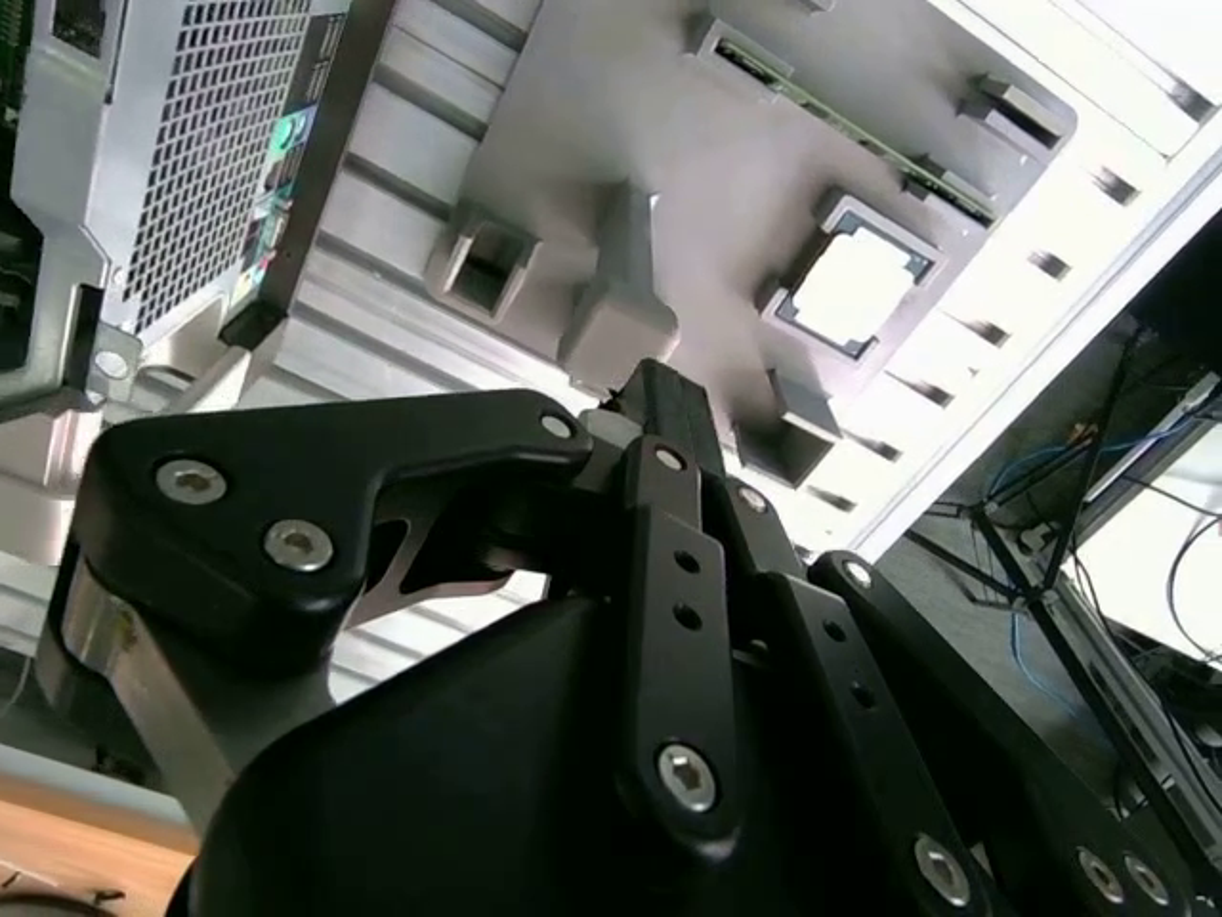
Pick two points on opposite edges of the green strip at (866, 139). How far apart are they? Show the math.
Real size ≈ 13.5 cm
Endpoints: (718, 44), (994, 221)
Apparent size = sqrt((994 - 718)^2 + (221 - 44)^2) = 328 px
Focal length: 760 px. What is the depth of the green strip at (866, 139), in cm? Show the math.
Depth = focal length * real size / apparent size = 760 * 13.5 / 328 = 31.3 cm
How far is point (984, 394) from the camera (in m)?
0.39
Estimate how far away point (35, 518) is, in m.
0.23
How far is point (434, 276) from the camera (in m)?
0.36
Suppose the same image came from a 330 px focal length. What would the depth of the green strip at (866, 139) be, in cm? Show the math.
Depth = focal length * real size / apparent size = 330 * 13.5 / 328 = 13.6 cm
